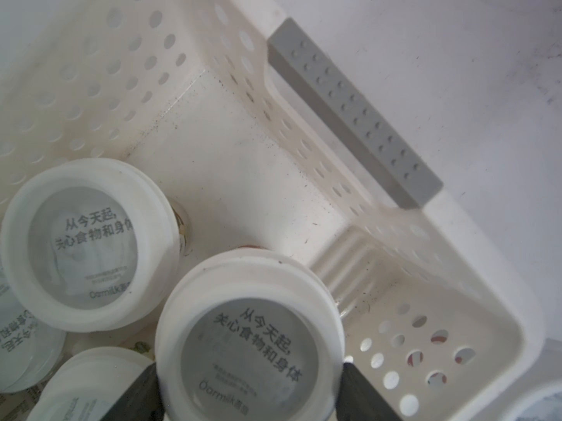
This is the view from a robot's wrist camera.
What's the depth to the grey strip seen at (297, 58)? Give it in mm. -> Maybe 94 mm.
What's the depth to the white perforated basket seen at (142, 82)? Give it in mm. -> Maybe 147 mm.
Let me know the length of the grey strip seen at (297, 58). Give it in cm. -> I make the grey strip seen at (297, 58) about 8 cm.
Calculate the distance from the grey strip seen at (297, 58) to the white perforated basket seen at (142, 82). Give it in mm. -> Straight line: 97 mm.
